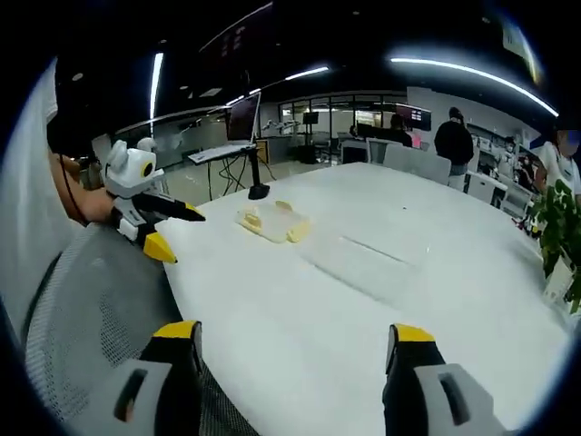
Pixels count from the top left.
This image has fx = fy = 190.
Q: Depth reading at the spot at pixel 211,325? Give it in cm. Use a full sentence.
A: In this image, the depth of the spot at pixel 211,325 is roughly 21 centimeters.
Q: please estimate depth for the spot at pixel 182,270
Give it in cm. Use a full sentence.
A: Looking through the camera, the spot at pixel 182,270 is about 31 centimeters away.
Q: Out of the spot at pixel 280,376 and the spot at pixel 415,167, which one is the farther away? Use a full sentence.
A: Seen from the camera, of the spot at pixel 280,376 and the spot at pixel 415,167 the further one is the spot at pixel 415,167.
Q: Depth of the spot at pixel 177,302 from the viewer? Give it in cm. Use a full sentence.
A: The range from the camera to the spot at pixel 177,302 is 24 centimeters.
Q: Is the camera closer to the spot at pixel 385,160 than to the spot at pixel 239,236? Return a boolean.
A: false
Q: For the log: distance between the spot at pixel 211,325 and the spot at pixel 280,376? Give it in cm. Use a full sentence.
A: The actual distance between the spot at pixel 211,325 and the spot at pixel 280,376 is close to 11 centimeters.
